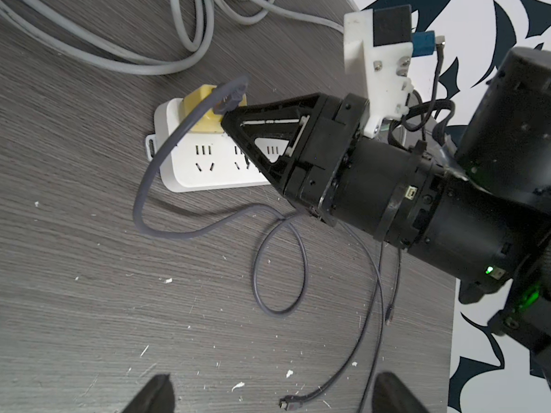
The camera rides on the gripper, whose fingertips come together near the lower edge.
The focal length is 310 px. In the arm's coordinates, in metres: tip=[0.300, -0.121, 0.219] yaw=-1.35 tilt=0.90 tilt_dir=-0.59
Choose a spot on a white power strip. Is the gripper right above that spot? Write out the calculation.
White power strip: at (207, 163)
Where the gripper would land: (267, 393)
Error right in the image ≈ 0.078 m, ignoring height (the point only appears left of the landing spot because of the viewpoint)
Error up in the image ≈ 0.115 m
Image right, in the arm's axes = (cos(yaw), sin(yaw)) = (cos(-1.35), sin(-1.35)) = (0.219, -0.976)
Image up, in the arm's axes = (-sin(yaw), cos(yaw)) = (0.976, 0.219)
Move = error right × image right + error up × image up = 0.078 × (0.219, -0.976) + 0.115 × (0.976, 0.219) = (0.129, -0.051) m
New position = tip + move = (0.300, -0.121) + (0.129, -0.051) = (0.429, -0.172) m
Distance to move = √(0.129² + (-0.051)²) = 0.139 m
Lined up (within 0.02 m)? 0.139 ≥ 0.02, so no
